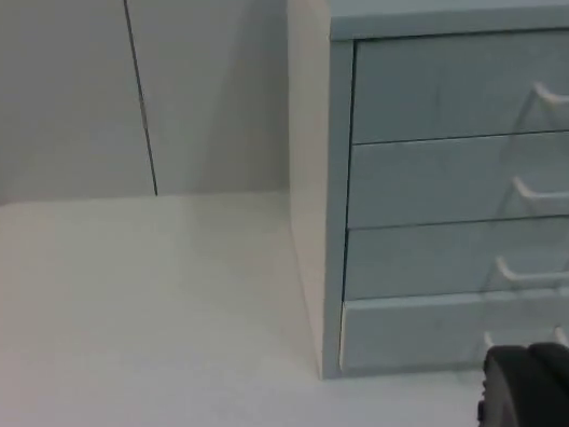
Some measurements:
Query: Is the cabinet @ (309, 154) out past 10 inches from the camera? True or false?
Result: true
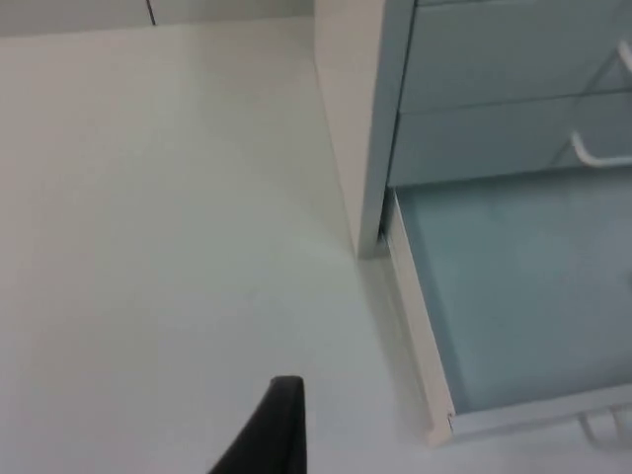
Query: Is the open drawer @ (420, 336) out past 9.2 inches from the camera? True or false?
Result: true
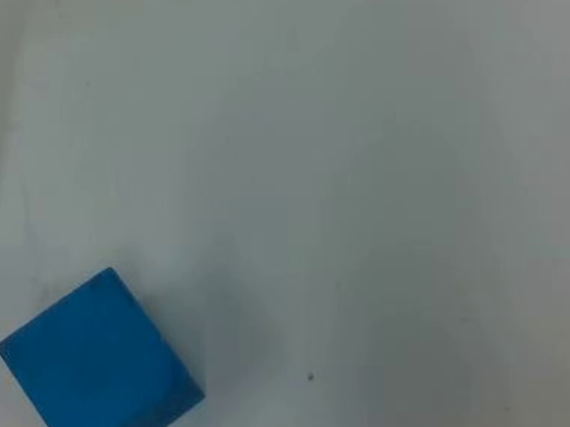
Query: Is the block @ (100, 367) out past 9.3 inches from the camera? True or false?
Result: true
